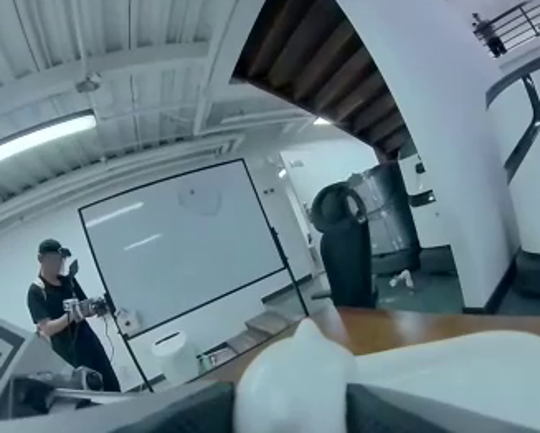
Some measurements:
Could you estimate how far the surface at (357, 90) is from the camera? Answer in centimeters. ~252.3 centimeters
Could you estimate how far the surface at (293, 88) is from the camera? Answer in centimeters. ~275.5 centimeters
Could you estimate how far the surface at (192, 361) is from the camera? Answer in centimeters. ~233.6 centimeters
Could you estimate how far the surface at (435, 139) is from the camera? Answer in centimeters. ~96.0 centimeters
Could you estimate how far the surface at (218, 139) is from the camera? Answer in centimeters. ~336.9 centimeters
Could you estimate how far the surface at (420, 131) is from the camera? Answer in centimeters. ~100.4 centimeters
